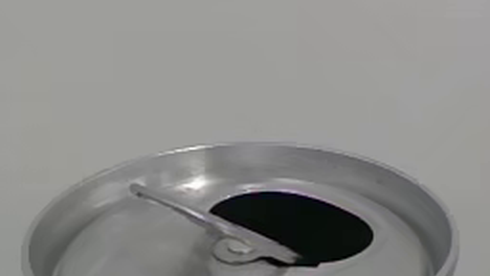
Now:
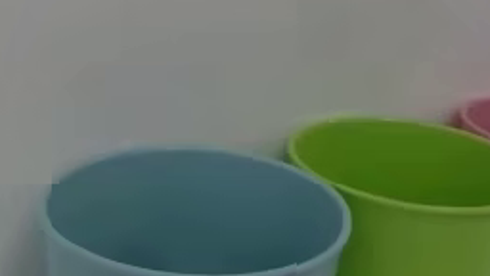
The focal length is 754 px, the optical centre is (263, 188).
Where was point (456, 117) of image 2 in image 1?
out of view
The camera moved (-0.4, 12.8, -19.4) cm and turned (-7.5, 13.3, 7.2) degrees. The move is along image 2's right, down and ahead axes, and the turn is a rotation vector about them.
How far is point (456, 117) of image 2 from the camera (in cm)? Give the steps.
Same point in image 1: out of view, so can't triangulate
Estimated depth ≈ 63.8 cm
